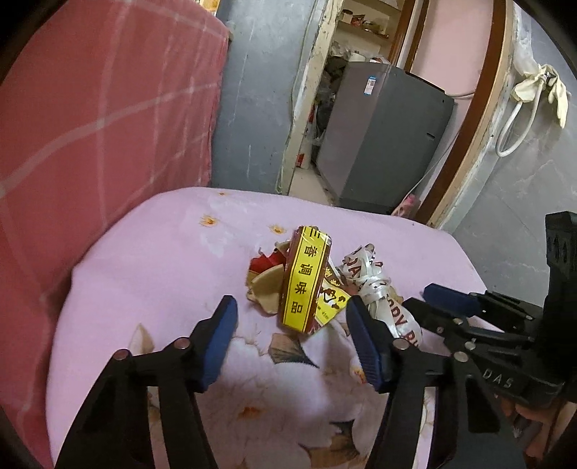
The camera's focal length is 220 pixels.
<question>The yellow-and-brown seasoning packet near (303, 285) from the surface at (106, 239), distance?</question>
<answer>In the real scene, the yellow-and-brown seasoning packet near (303, 285) and the surface at (106, 239) are separated by 17.8 cm, point to point.</answer>
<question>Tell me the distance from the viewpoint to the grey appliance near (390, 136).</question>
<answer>In camera coordinates, the grey appliance near (390, 136) has a depth of 92.0 cm.</answer>
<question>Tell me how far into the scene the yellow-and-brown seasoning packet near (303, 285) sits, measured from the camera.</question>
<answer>The z-distance from the camera to the yellow-and-brown seasoning packet near (303, 285) is 12.2 cm.</answer>
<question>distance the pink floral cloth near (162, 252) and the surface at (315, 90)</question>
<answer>The real-world distance between the pink floral cloth near (162, 252) and the surface at (315, 90) is approximately 56.3 cm.</answer>
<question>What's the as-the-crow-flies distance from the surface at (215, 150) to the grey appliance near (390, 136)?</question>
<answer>Measured in 3D, the distance from the surface at (215, 150) to the grey appliance near (390, 136) is 82.8 cm.</answer>
